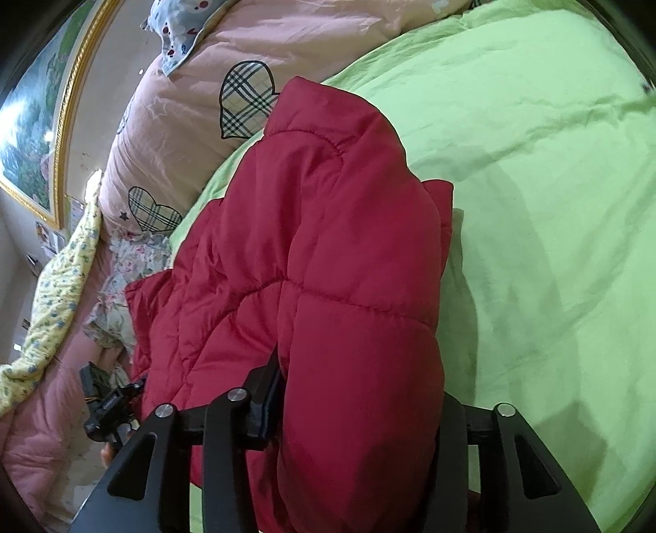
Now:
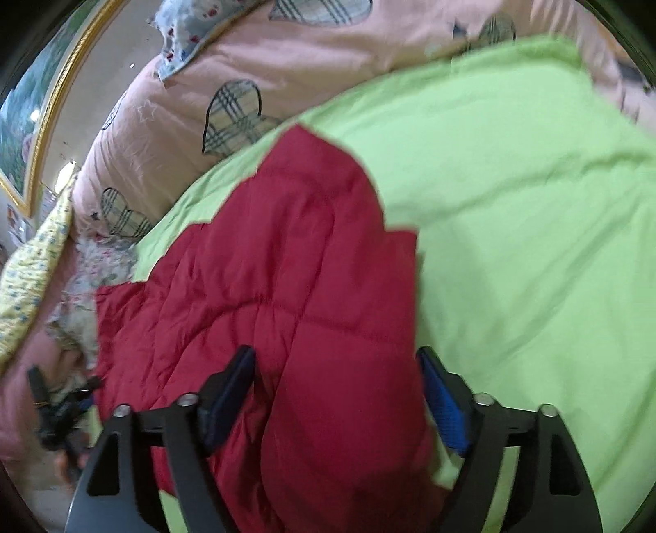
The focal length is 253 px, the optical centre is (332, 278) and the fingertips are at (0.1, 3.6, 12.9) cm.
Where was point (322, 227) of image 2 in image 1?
[330, 183]
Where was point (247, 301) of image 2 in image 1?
[270, 279]
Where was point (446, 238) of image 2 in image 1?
[484, 189]
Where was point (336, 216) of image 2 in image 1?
[344, 166]
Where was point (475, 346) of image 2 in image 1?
[529, 317]
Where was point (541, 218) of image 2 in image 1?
[586, 164]
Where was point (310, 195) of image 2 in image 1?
[318, 148]
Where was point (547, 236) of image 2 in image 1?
[597, 184]
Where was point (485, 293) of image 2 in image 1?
[536, 251]
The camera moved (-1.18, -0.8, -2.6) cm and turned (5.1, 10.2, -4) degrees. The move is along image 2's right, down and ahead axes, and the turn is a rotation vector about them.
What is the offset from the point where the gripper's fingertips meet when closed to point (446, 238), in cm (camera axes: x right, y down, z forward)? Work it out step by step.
Same point in image 1: (484, 189)
Lens distortion: too large to triangulate
Estimated depth: about 19.7 cm
Right of the camera: about 9.7 cm
Down from the camera: about -3.4 cm
From the fingertips = (right, down, depth) - fingertips = (9.7, -3.4, 19.7) - (0.1, 3.6, 12.9) = (9.6, -7.0, 6.8) cm
Is that point where the fingertips would close? no
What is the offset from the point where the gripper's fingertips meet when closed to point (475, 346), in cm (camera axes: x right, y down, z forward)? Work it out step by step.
Same point in image 1: (529, 317)
Lens distortion: too large to triangulate
Estimated depth: about 14.0 cm
Right of the camera: about 9.2 cm
Down from the camera: about 4.4 cm
From the fingertips = (right, down, depth) - fingertips = (9.2, 4.4, 14.0) - (0.1, 3.6, 12.9) = (9.1, 0.8, 1.1) cm
Is that point where the fingertips would close? no
